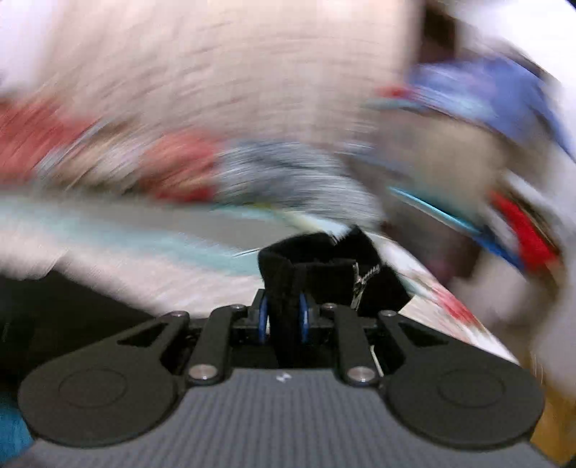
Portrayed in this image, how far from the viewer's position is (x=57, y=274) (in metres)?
0.324

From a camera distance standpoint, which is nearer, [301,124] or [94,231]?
[94,231]

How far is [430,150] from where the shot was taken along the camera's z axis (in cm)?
73.6

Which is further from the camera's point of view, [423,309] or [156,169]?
[156,169]

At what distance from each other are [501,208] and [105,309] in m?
0.799

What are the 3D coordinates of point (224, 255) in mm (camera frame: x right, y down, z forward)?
(-115, 44, 526)

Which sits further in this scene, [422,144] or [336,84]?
[336,84]

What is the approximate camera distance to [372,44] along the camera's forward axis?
1.194 m

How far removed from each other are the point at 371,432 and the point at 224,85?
1.484 metres

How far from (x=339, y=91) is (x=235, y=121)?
1.934 feet

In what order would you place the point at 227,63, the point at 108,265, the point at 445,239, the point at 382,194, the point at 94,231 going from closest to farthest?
the point at 108,265
the point at 94,231
the point at 445,239
the point at 382,194
the point at 227,63

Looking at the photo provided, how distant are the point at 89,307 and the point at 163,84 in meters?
1.313

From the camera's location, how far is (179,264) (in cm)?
45.2

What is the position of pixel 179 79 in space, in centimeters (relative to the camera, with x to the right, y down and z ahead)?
(-53.9, -81.4, 117.8)

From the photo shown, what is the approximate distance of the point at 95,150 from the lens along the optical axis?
28.70 inches

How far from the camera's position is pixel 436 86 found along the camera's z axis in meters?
0.697

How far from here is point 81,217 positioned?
544 mm

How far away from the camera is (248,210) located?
816 millimetres

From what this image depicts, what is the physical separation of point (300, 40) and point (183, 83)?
66.9cm

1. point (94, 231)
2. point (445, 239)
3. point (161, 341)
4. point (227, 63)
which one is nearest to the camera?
point (161, 341)

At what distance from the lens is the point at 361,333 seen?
7.6cm

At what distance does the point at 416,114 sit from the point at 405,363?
102.5 centimetres

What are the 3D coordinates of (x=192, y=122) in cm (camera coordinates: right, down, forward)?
(-47.2, -58.8, 128.5)
